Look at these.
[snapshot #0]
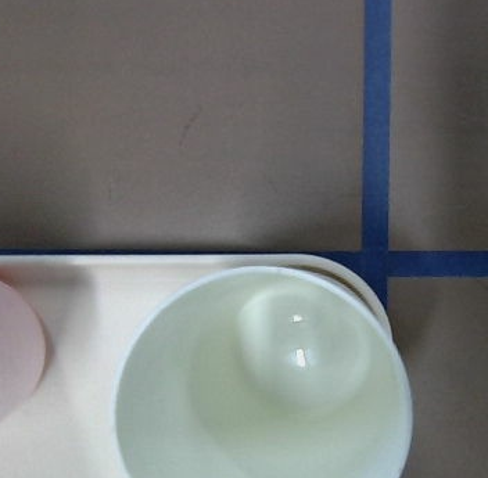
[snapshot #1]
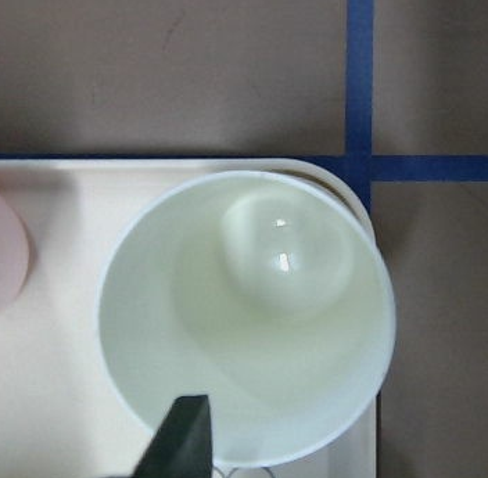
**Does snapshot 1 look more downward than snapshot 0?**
yes

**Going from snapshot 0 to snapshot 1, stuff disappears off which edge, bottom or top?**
top

